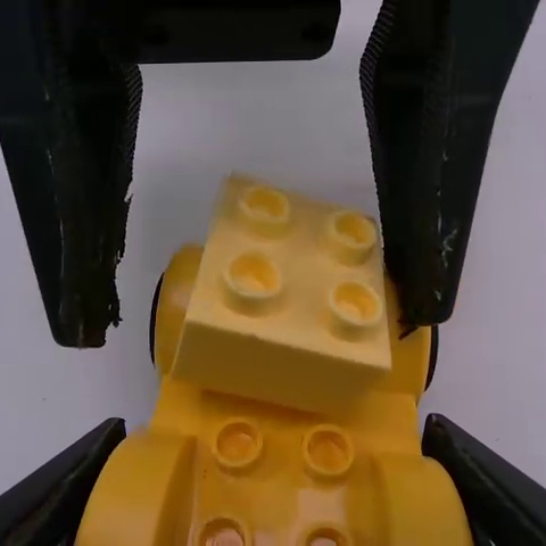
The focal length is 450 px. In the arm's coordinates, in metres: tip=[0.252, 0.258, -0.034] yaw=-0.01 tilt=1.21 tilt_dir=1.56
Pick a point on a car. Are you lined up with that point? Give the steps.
Car: pixel (283, 479)
Spot straight below the gripper: (276, 441)
Error right in the picture ~ 0.001 m
Error up in the picture ~ -0.013 m
Picture right, in the arm's axes = (cos(yaw), sin(yaw)) = (cos(-0.01), sin(-0.01)) = (1.000, -0.010)
Picture up, in the arm's axes = (-sin(yaw), cos(yaw)) = (0.010, 1.000)
Move = error right * picture right + error up * picture up = 0.001 * (1.000, -0.010) + (-0.013) * (0.010, 1.000) = (0.001, -0.013) m
Goal = tip + move = (0.252, 0.258) + (0.001, -0.013) = (0.253, 0.245) m
Length of the move = sqrt(0.001**2 + (-0.013)**2) = 0.013 m
Lined up (within 0.02 m)? 0.013 < 0.02, so yes
